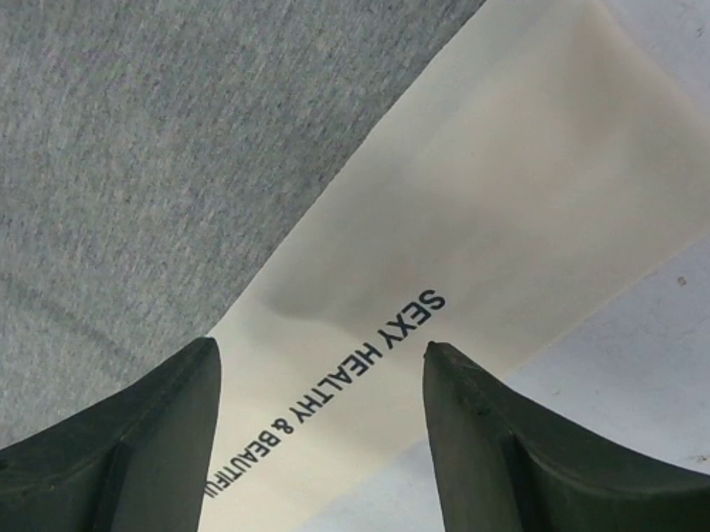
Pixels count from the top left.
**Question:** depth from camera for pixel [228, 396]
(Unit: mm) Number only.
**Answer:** 197

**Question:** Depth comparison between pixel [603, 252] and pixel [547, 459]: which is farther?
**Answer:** pixel [603, 252]

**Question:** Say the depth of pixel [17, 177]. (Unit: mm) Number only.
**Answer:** 163

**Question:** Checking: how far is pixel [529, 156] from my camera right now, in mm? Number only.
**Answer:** 140

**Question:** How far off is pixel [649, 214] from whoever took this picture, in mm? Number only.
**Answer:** 143

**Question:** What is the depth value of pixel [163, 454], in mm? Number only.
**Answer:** 96

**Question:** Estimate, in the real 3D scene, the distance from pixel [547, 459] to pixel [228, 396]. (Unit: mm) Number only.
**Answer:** 138

